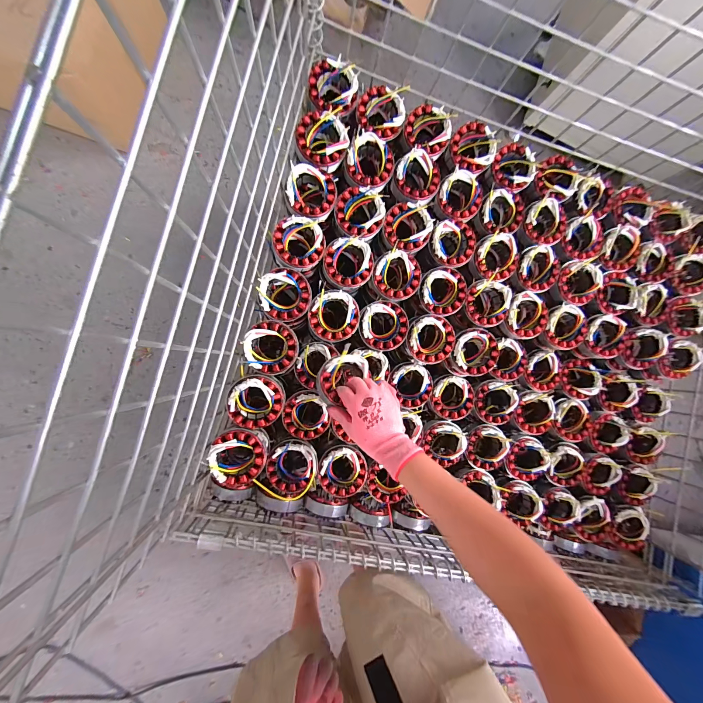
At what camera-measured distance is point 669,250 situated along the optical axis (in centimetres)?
62.1

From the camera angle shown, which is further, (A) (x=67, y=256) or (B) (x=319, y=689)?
(A) (x=67, y=256)

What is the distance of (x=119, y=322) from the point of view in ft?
2.885

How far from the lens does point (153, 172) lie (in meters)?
0.861

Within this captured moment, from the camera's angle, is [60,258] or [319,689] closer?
[319,689]

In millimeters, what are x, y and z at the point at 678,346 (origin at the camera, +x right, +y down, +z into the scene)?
(680, -12, 626)

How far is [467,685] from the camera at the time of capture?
0.420m

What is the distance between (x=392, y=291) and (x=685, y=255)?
0.635m

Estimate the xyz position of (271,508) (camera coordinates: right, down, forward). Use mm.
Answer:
(-142, 278, 534)

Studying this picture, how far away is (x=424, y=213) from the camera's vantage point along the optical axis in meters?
0.528

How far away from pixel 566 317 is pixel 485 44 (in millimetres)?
481

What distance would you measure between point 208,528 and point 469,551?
401mm

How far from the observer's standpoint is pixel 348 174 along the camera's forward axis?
52.5cm

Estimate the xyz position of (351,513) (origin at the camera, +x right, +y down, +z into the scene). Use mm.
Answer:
(1, 314, 583)

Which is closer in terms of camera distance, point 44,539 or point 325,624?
point 44,539

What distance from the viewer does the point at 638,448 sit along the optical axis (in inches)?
26.78

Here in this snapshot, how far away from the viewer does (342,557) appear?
0.471 metres

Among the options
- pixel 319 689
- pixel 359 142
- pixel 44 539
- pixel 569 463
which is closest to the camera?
pixel 44 539

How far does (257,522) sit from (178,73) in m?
1.227

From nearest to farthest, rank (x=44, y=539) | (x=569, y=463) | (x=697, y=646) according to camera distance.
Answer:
(x=44, y=539), (x=569, y=463), (x=697, y=646)

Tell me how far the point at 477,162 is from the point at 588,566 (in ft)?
2.813

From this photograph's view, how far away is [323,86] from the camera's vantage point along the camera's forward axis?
52.8 cm

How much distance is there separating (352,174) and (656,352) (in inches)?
27.65
